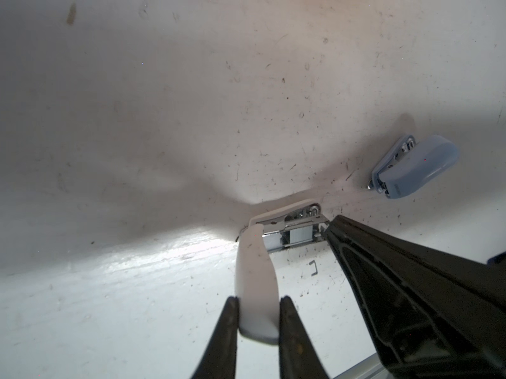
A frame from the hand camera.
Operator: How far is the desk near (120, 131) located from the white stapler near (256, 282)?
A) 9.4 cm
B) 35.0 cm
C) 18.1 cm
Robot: A
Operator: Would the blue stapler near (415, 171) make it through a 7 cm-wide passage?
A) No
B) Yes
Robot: B
